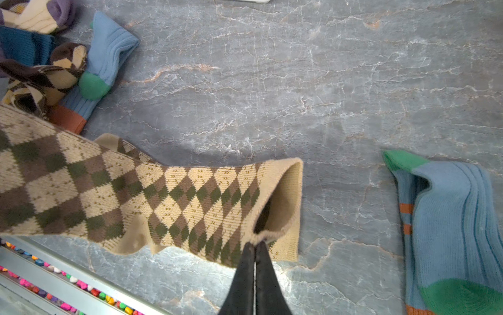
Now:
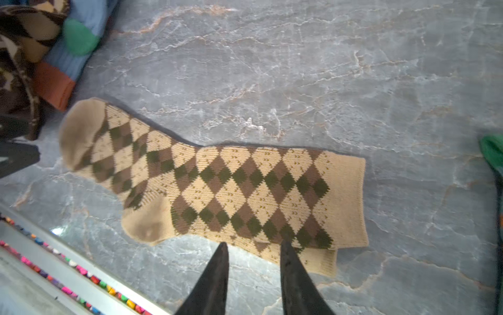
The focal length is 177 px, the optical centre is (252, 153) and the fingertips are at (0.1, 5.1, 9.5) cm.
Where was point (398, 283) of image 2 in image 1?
[341, 260]
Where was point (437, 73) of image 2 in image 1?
[353, 111]
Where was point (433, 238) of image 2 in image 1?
[361, 224]
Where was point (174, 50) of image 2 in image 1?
[171, 96]
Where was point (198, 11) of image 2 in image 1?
[190, 68]
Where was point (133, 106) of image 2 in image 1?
[136, 138]
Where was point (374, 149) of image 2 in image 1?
[317, 163]
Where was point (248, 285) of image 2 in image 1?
[231, 277]
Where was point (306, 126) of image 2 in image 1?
[271, 149]
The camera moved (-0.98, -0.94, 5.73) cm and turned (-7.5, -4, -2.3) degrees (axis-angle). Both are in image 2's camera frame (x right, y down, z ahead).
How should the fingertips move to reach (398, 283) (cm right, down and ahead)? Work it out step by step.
In image 1: (341, 260)
Lens distortion: small
Corrected for the turn = (341, 260) rotated by (7.5, 4, 2.3) degrees = (346, 237)
Disparity in x = 346 - 398 = -52 px
Pixels from centre = 346 - 252 = 94 px
Depth = (focal length · move right - pixels from centre · move ahead) / disparity = (177 · (-0.98) - 94 · 5.73) / (-52) = (-173.46 - 538.62) / (-52) = -712.08 / (-52) = 13.7 cm
Right of the camera ≈ 11.4 cm
Down from the camera ≈ 9.4 cm
Offset = (right, down, depth) - fingertips = (11.4, 9.4, 13.7) - (0.1, 5.1, 9.5) = (11.3, 4.3, 4.2) cm
Would the fingertips close on that exact spot? no
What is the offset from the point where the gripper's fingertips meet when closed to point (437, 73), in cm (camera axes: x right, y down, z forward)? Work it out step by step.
In image 1: (353, 111)
Lens distortion: small
Corrected for the turn = (353, 111) rotated by (7.5, 4, 2.3) degrees = (377, 88)
Disparity in x = 377 - 437 = -60 px
Pixels from centre = 377 - 252 = 125 px
Depth = (focal length · move right - pixels from centre · move ahead) / disparity = (177 · (-0.98) - 125 · 5.73) / (-60) = (-173.46 - 716.25) / (-60) = -889.71 / (-60) = 14.8 cm
Right of the camera ≈ 15.6 cm
Down from the camera ≈ -6.2 cm
Offset = (right, down, depth) - fingertips = (15.6, -6.2, 14.8) - (0.1, 5.1, 9.5) = (15.5, -11.3, 5.3) cm
Would the fingertips close on that exact spot? no
